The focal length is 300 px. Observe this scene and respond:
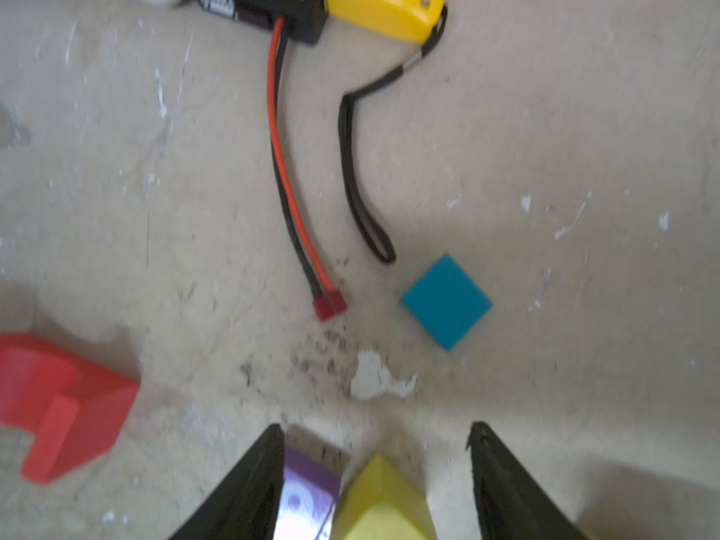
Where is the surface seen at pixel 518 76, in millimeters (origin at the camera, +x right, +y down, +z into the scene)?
(86, -98, 159)

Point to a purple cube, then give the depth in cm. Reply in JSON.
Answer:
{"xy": [308, 495], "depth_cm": 12.3}

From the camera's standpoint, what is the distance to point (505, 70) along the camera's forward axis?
0.526 feet

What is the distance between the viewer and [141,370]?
14.7 centimetres

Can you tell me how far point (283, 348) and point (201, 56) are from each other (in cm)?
15.1

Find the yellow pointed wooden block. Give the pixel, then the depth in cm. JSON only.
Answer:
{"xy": [380, 505], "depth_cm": 10.7}

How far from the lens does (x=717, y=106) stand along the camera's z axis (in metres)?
0.154

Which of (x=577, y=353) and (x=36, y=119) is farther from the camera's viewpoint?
(x=36, y=119)

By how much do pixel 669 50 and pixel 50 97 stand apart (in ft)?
1.093

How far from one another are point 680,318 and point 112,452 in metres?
0.274

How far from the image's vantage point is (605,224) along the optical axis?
0.486ft

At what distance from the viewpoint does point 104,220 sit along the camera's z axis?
0.512 feet

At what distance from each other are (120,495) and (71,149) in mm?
157

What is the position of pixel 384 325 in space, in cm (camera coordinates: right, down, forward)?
(1.2, 2.5, 14.5)

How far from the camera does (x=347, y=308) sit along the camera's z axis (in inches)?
5.78

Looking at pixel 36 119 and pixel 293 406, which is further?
pixel 36 119

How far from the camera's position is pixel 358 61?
0.533 ft

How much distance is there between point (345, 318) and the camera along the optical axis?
0.480 feet
